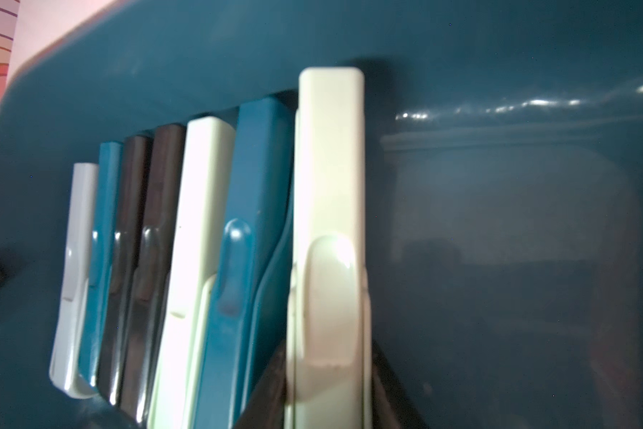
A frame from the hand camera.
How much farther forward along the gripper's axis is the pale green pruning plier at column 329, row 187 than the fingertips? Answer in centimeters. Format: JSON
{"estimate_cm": 1.1}

